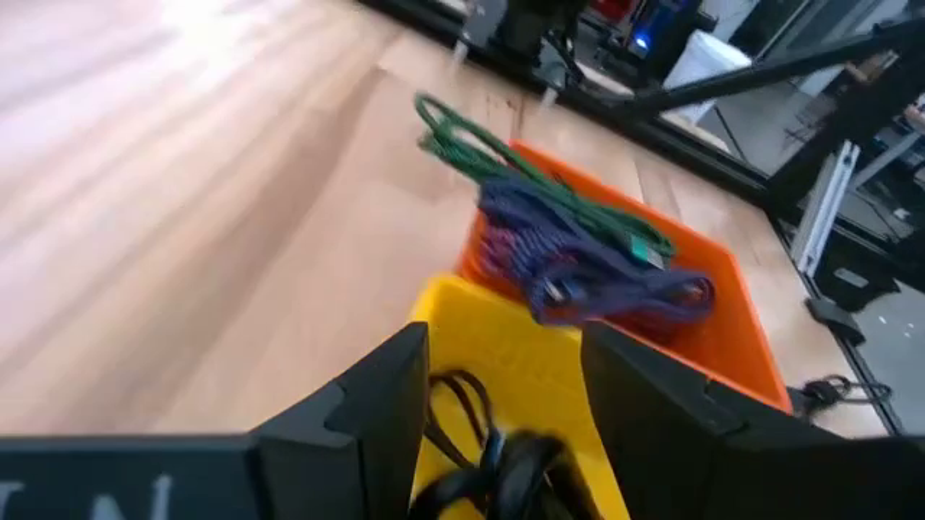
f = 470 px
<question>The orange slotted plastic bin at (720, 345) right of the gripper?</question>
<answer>Yep</answer>
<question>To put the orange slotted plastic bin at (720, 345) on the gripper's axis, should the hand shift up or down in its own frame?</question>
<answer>Down</answer>
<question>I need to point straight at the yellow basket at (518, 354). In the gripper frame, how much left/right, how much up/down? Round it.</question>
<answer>1 cm to the right, 4 cm down</answer>
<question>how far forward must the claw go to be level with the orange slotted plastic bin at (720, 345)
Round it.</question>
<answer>12 cm</answer>
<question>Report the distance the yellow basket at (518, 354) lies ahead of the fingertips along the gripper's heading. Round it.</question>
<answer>6 cm</answer>
